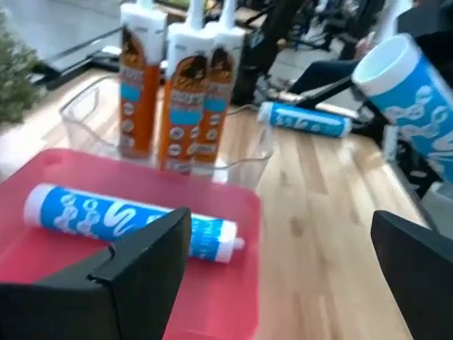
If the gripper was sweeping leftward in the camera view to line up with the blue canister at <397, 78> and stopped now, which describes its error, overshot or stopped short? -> overshot
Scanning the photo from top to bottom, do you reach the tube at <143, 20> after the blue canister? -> no
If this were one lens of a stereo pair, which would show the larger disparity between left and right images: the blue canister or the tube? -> the blue canister
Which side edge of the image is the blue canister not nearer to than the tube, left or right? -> left
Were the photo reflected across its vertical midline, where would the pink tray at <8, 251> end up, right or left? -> right
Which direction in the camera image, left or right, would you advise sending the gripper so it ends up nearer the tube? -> left
